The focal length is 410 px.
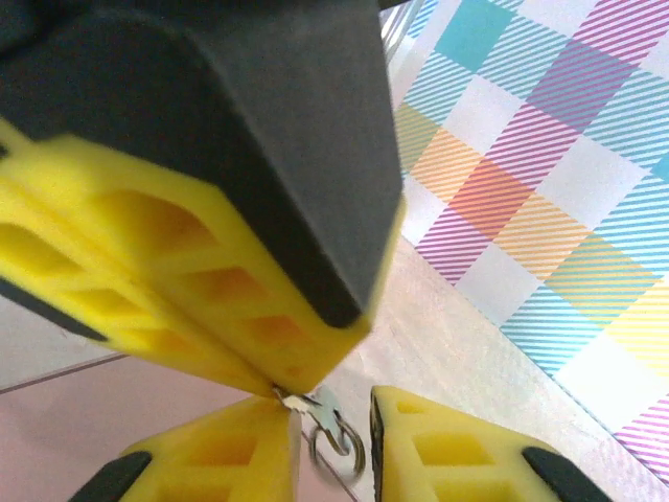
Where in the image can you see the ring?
[340, 451]

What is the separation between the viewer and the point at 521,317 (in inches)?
21.92

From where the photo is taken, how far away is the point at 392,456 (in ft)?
0.218

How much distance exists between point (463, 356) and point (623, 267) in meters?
0.229

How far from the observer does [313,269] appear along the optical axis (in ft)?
0.136

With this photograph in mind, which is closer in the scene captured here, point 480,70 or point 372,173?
point 372,173

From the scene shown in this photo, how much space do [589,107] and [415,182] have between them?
0.821 feet

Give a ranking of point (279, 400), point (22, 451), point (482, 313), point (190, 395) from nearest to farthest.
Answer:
1. point (279, 400)
2. point (22, 451)
3. point (190, 395)
4. point (482, 313)

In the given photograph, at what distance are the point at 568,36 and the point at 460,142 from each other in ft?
0.597

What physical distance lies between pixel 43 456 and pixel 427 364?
0.307m

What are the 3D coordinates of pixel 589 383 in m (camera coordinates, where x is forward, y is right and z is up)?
(0.505, 0.322, -0.162)

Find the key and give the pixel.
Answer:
(314,410)

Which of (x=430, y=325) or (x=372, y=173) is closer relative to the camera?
(x=372, y=173)

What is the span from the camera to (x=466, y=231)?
1.988ft

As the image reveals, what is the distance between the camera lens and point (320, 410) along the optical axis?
8.1 centimetres

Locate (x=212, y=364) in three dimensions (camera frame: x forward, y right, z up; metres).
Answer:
(0.063, -0.018, -0.017)

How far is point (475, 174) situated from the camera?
0.599m

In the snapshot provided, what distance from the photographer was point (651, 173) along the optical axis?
0.466 m

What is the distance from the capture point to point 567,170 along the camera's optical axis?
0.522 m
